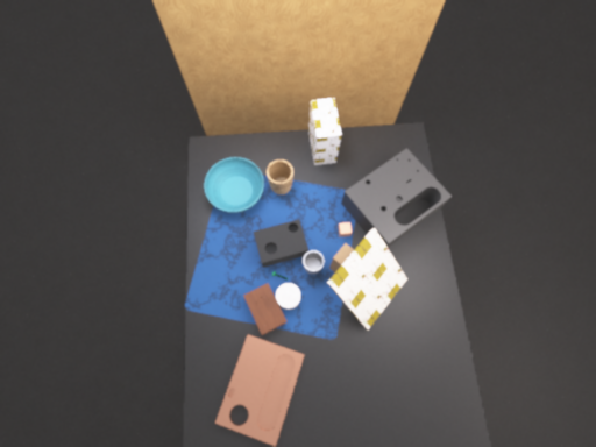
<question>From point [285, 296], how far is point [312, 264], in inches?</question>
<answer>roughly 4 inches</answer>
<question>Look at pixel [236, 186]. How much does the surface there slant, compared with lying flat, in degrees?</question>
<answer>roughly 0 deg</answer>
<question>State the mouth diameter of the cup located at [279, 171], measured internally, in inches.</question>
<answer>roughly 2 inches</answer>
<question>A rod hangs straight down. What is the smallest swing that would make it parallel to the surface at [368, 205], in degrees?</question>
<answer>roughly 90 deg</answer>
